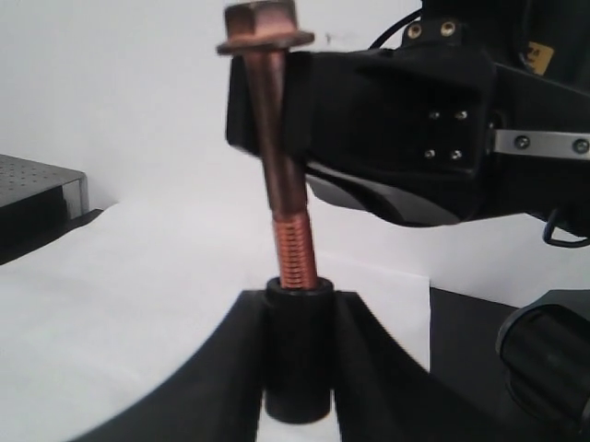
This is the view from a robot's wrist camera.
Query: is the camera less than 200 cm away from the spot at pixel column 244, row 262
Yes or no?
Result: yes
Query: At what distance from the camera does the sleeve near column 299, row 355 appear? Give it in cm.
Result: Around 10.3 cm.
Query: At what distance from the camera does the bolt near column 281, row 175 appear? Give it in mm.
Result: The depth is 104 mm.
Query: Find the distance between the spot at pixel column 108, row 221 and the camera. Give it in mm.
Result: It's roughly 762 mm from the lens.
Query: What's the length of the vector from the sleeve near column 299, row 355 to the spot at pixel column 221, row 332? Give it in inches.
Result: About 0.8 in apart.
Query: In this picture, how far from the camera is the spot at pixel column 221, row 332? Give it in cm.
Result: 9.2 cm, roughly.
